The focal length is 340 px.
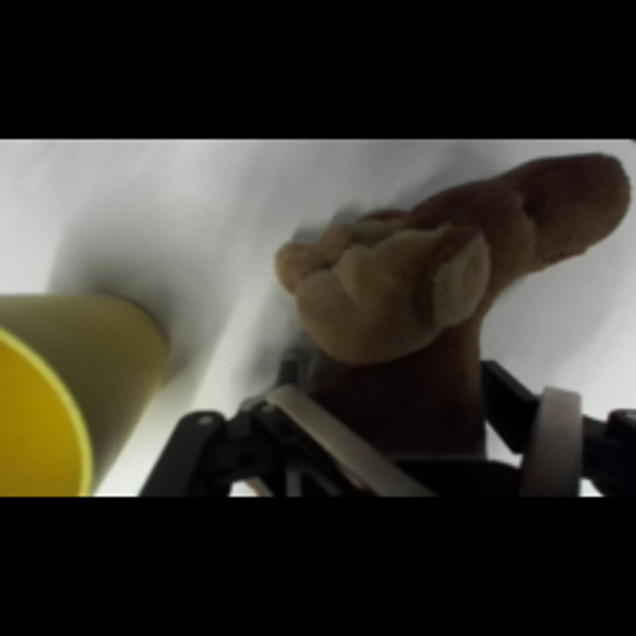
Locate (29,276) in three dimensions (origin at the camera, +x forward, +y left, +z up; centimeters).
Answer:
(14.9, 12.6, 2.0)

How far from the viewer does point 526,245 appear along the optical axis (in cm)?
11.4

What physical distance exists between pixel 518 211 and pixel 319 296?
70 millimetres

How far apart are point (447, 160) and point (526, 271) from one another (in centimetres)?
6.1

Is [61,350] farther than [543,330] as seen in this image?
No

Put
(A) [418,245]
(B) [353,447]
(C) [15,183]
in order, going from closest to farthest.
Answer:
1. (B) [353,447]
2. (A) [418,245]
3. (C) [15,183]

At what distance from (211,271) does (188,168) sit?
4.3 cm

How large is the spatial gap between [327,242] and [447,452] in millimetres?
84

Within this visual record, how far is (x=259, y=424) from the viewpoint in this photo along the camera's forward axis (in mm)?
102

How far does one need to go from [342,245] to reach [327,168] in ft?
0.143

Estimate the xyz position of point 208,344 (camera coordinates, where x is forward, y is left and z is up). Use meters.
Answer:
(0.158, 0.051, -0.010)

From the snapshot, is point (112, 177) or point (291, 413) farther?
point (112, 177)

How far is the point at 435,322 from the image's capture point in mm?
104

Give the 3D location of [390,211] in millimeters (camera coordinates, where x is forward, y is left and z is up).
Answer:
(145, -30, 47)

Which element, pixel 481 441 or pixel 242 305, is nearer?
pixel 481 441

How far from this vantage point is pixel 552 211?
0.372ft

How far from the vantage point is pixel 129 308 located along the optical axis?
0.143 m

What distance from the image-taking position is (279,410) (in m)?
0.103

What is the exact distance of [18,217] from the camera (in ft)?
0.474

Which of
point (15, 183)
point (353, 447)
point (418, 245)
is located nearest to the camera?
point (353, 447)

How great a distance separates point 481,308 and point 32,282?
18.5 cm

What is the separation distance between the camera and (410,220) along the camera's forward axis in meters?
0.124

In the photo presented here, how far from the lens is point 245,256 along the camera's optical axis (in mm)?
151
